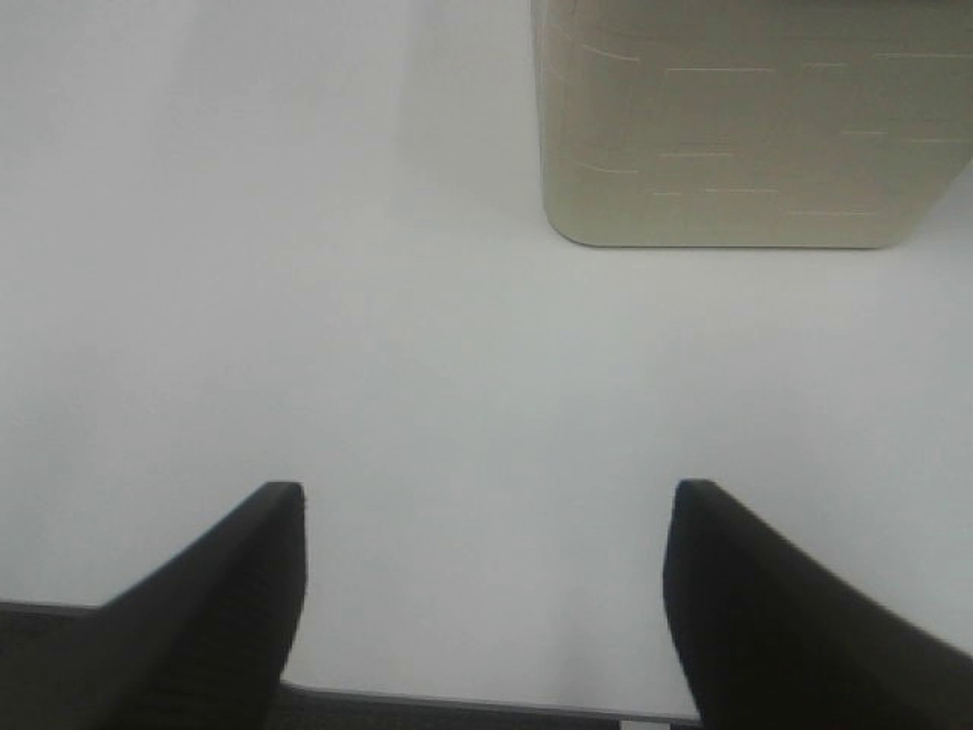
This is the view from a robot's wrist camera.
Is the gripper going to be short of the beige bin near <745, 137> even after moving 7 inches in the direction it points? (yes/no) -> Yes.
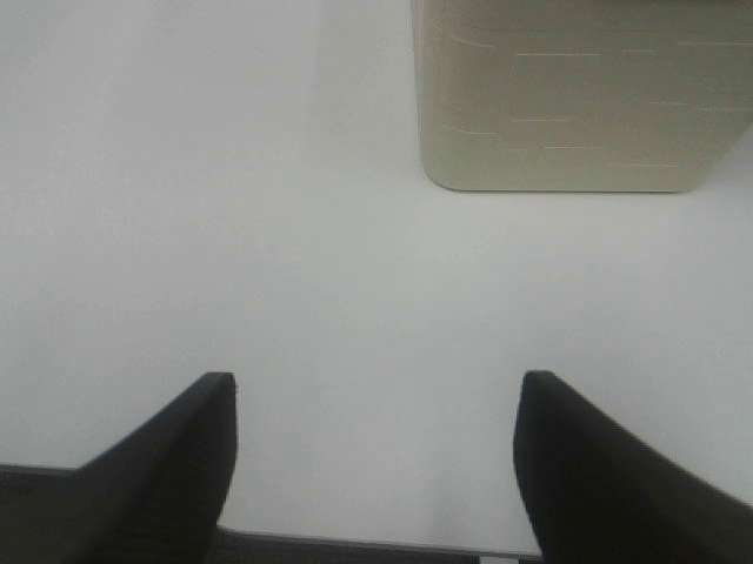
Is the gripper going to be short of the beige bin near <584, 101> even after moving 20 inches in the direction it points? (yes/no) -> No.
